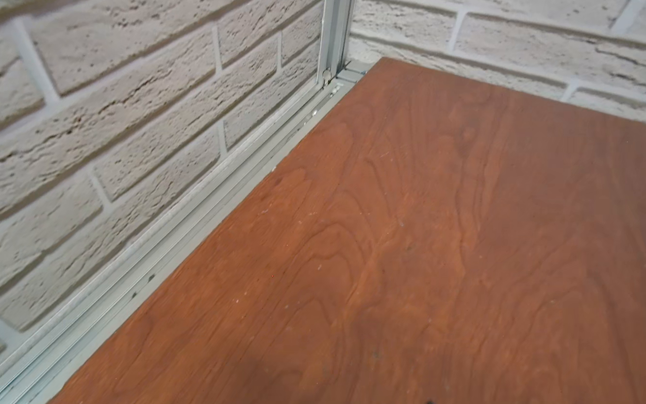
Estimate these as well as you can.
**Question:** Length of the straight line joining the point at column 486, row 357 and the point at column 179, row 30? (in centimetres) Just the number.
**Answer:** 31.3

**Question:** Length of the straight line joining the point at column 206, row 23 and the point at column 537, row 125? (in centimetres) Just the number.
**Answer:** 37.2

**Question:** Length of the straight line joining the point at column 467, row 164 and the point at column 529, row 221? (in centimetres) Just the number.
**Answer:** 7.7

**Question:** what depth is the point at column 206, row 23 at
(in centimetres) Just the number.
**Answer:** 27.4

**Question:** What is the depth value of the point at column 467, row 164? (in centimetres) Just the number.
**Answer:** 37.1

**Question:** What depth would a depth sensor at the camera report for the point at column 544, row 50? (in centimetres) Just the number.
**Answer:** 45.6

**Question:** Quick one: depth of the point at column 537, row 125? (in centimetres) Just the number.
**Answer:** 42.9

